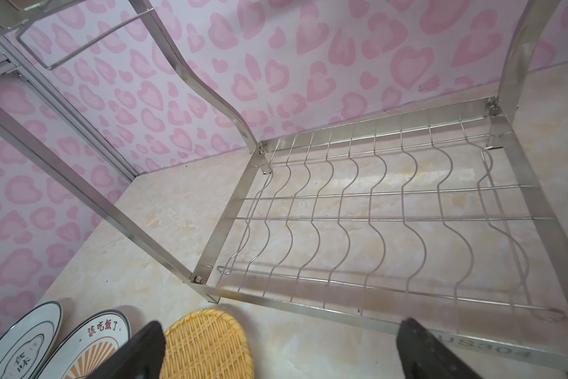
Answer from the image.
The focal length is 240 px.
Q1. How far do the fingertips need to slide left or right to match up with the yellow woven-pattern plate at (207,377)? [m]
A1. 0.088 meters left

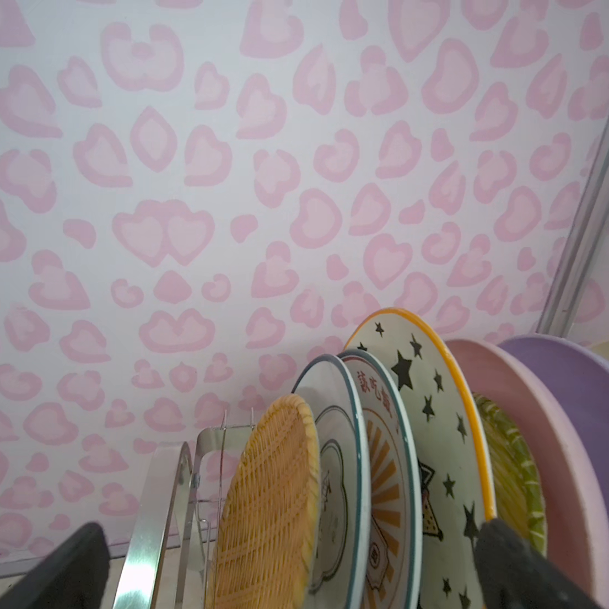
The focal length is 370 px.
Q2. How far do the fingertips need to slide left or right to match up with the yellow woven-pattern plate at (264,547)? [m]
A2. 0.016 meters left

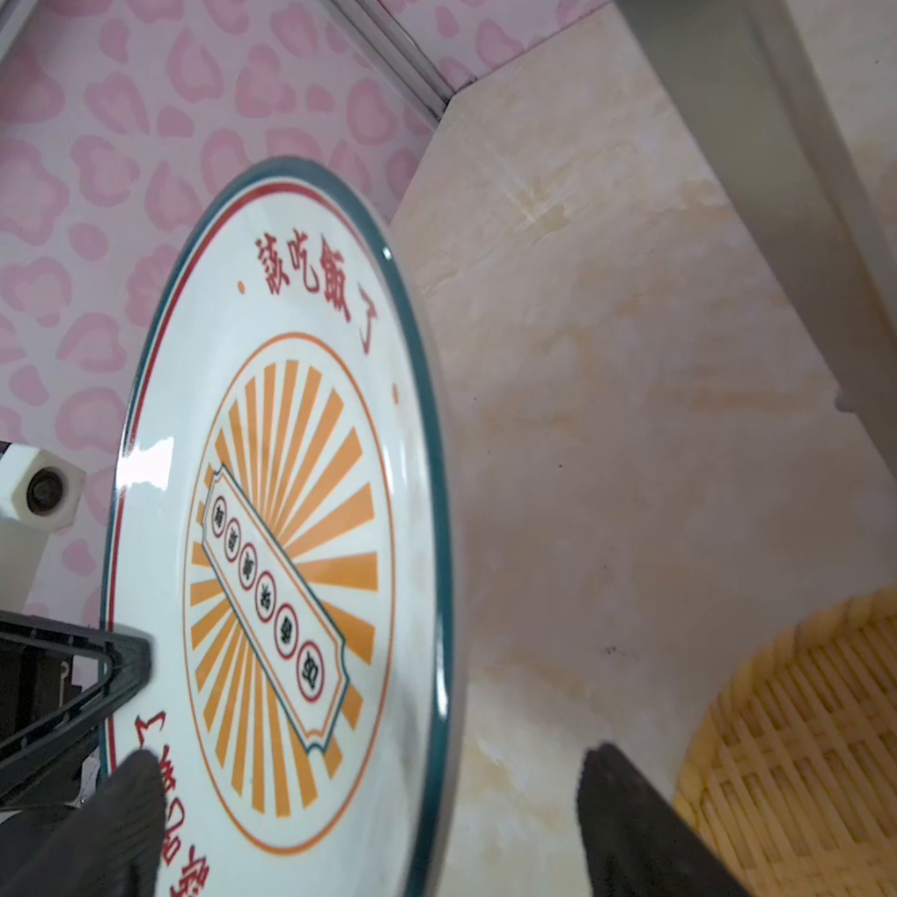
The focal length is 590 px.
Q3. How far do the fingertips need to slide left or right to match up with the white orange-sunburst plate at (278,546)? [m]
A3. 0.023 meters left

